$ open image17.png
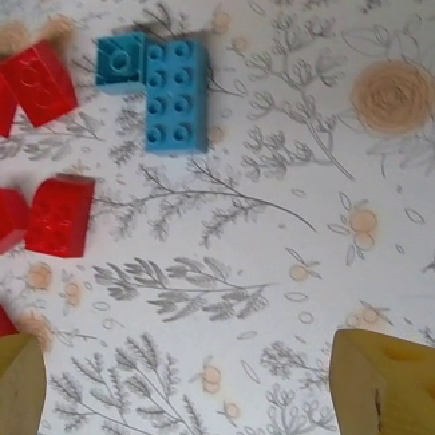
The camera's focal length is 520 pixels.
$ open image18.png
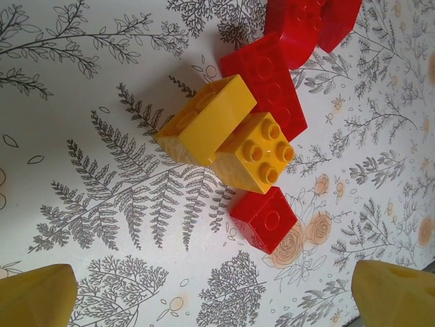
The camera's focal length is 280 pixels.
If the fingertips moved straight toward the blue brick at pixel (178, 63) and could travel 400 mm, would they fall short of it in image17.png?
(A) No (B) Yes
A
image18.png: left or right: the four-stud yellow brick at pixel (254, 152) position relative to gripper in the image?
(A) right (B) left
A
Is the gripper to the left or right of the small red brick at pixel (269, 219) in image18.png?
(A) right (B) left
B
